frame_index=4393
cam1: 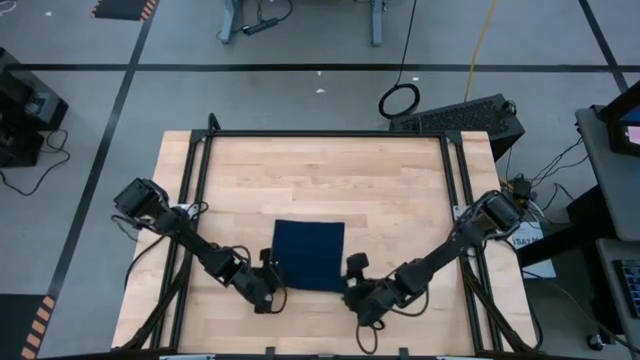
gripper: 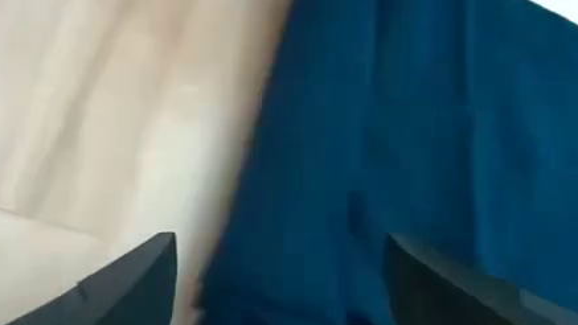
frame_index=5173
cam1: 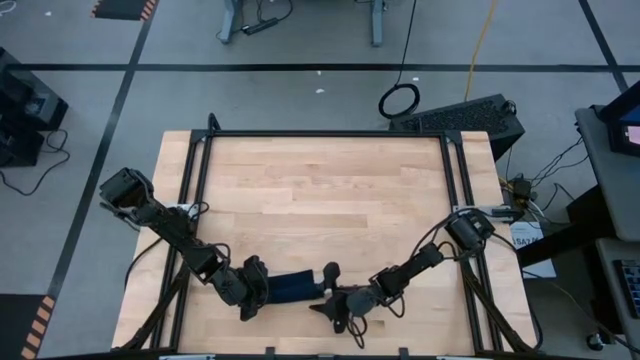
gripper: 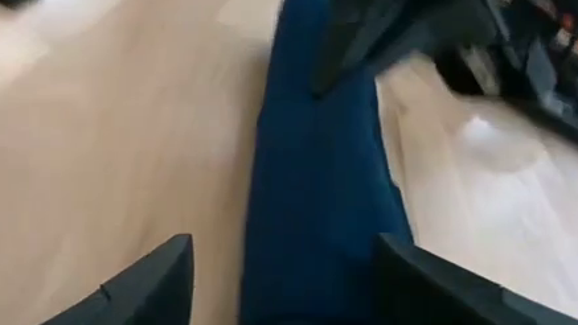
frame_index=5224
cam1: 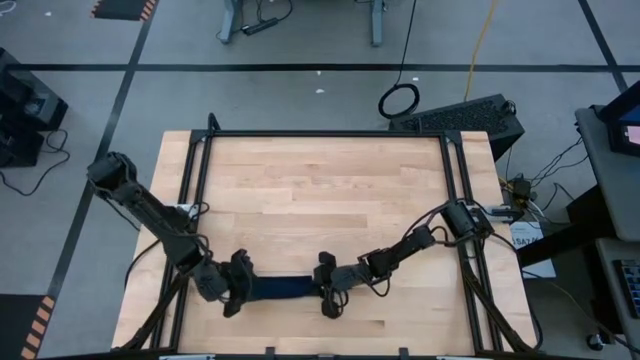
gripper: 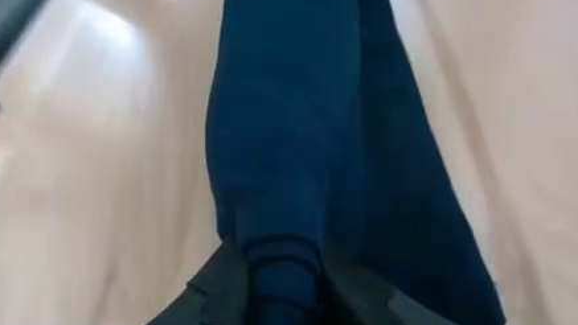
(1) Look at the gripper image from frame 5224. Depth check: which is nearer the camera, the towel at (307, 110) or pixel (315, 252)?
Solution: Pixel (315, 252).
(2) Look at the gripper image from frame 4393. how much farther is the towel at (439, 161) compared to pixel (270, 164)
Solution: 0.039 meters.
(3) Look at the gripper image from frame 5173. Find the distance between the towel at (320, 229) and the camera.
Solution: 0.130 meters.
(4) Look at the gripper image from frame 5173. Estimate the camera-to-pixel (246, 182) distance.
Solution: 0.181 meters.
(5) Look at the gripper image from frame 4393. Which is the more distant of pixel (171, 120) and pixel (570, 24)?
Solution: Pixel (570, 24).
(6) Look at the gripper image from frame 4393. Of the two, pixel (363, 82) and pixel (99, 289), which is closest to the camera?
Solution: Pixel (99, 289).
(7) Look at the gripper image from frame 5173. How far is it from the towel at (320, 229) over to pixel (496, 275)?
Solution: 0.152 meters.
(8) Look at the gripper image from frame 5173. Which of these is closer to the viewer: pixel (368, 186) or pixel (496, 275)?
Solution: Pixel (368, 186).
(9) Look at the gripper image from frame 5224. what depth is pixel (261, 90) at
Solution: 0.149 meters.
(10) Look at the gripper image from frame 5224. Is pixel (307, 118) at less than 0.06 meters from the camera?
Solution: No.
